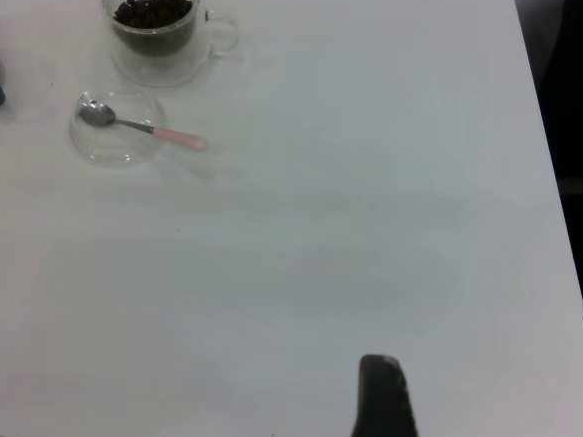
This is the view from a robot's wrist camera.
real distance the point at [79, 155] to the spoon at [156, 132]	3 in
direct distance the point at [92, 259]–the point at [98, 170]	3 in
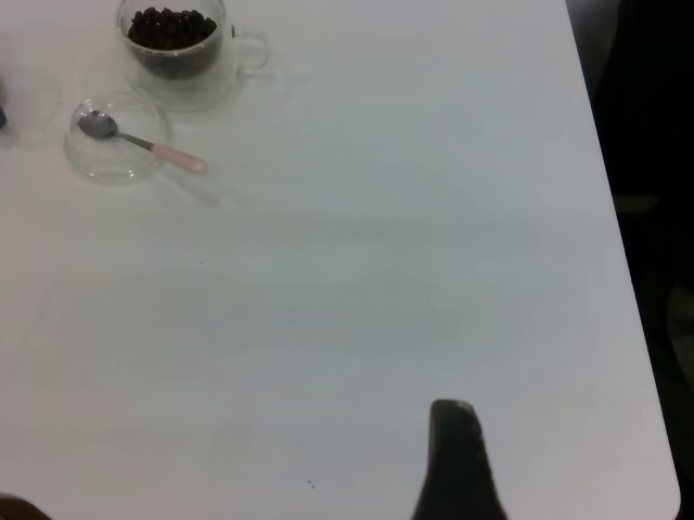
real distance the coffee cup at [172, 43] to the point at [448, 187]	10 in
direct distance the point at [476, 194]–the point at [255, 293]	8 in
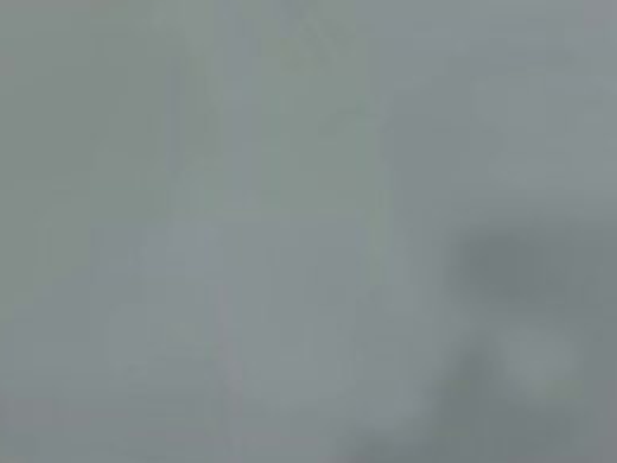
real distance the point at [518, 27] to the point at [302, 108]	3 in
direct distance the point at [342, 169]–the point at [302, 433]	3 in
